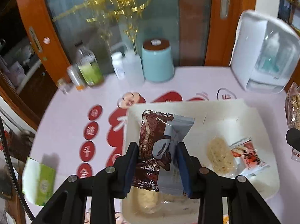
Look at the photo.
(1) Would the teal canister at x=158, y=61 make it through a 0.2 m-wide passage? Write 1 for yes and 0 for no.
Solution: 1
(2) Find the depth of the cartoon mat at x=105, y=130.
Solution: Estimated at 35.6 cm.
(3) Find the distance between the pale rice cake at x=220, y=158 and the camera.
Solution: Approximately 23.0 cm.
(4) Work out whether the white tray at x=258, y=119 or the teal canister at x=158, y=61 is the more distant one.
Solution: The teal canister.
